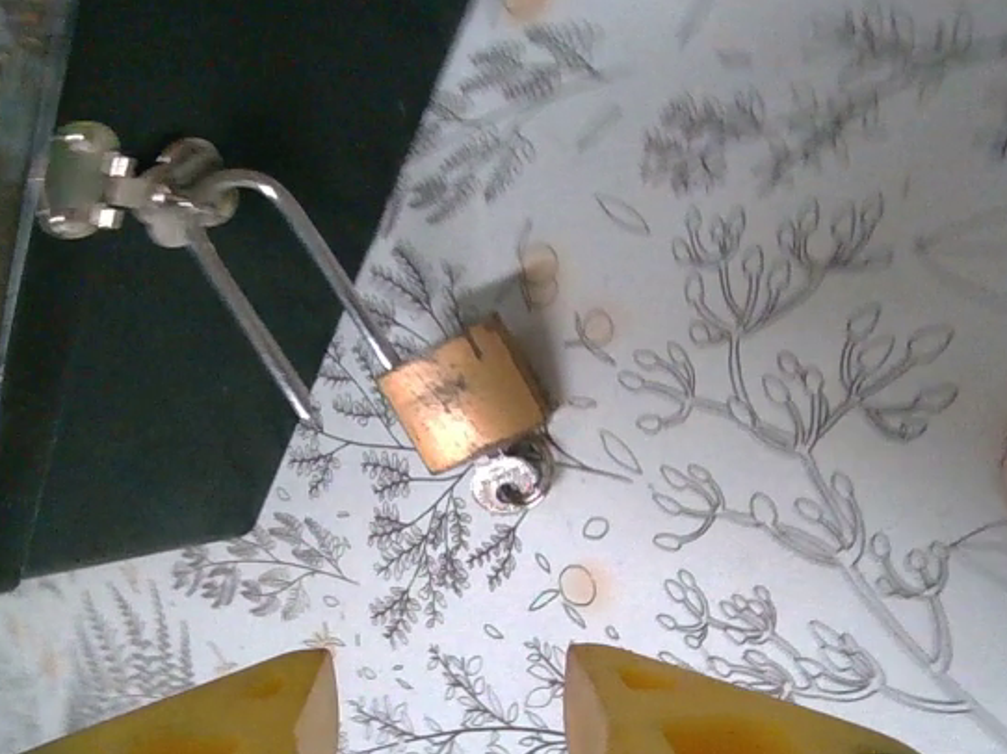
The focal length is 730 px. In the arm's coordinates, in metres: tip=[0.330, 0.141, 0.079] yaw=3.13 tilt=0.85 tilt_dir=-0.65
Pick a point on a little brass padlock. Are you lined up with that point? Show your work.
Little brass padlock: at (467, 398)
Spot straight below the gripper: (673, 593)
Gap right in the picture ≈ -0.034 m
Gap up in the picture ≈ 0.039 m
Picture right, in the arm's axes = (cos(yaw), sin(yaw)) = (cos(3.13), sin(3.13)) = (-1.000, 0.012)
Picture up, in the arm's axes = (-sin(yaw), cos(yaw)) = (-0.012, -1.000)
Move = gap right × picture right + gap up × picture up = -0.034 × (-1.000, 0.012) + 0.039 × (-0.012, -1.000) = (0.034, -0.039) m
New position = tip + move = (0.330, 0.141) + (0.034, -0.039) = (0.364, 0.102) m
Distance to move = √(0.034² + (-0.039)²) = 0.052 m
Lined up (within 0.02 m)? 0.052 ≥ 0.02, so no
